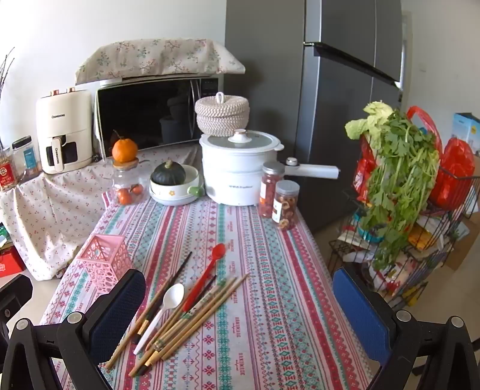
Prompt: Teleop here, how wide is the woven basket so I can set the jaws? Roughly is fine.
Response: 160 millimetres, roughly.

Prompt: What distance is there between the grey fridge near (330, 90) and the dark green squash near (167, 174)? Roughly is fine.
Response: 619 millimetres or so.

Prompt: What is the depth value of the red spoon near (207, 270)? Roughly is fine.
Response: The depth is 438 millimetres.

